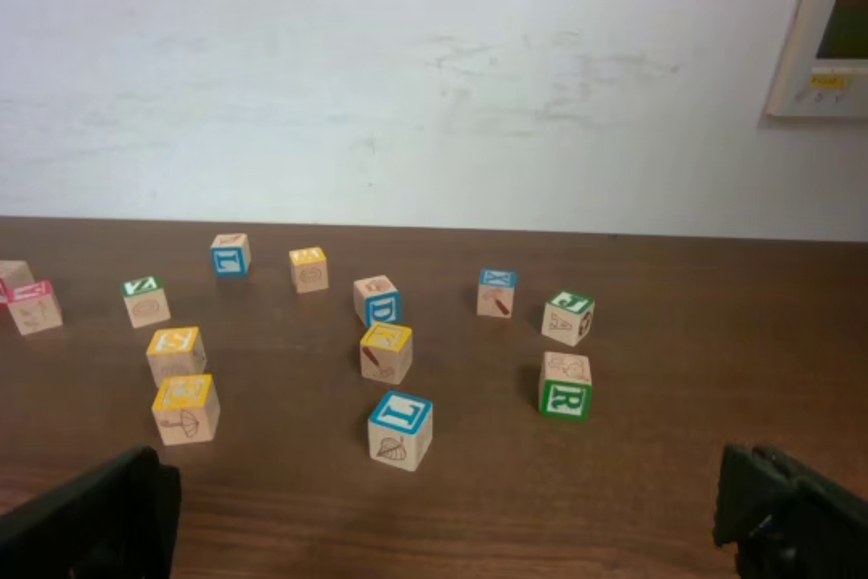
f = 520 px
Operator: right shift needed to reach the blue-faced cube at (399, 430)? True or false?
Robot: False.
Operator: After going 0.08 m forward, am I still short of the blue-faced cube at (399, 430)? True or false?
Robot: True.
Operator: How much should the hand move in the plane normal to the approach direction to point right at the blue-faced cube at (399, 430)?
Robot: 0.013 m to the left, 0.127 m down.
